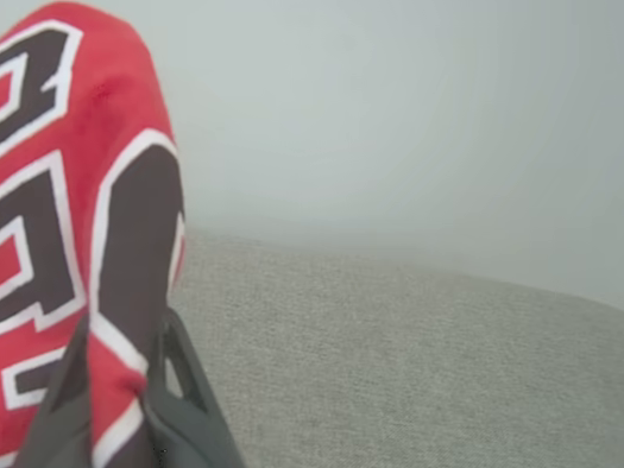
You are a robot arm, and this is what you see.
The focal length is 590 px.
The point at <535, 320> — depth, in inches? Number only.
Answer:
14.0
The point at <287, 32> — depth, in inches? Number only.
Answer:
15.2
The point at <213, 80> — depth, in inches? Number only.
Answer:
15.5
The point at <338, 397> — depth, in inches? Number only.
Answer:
9.5
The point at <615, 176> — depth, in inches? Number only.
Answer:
18.4
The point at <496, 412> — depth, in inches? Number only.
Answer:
10.6
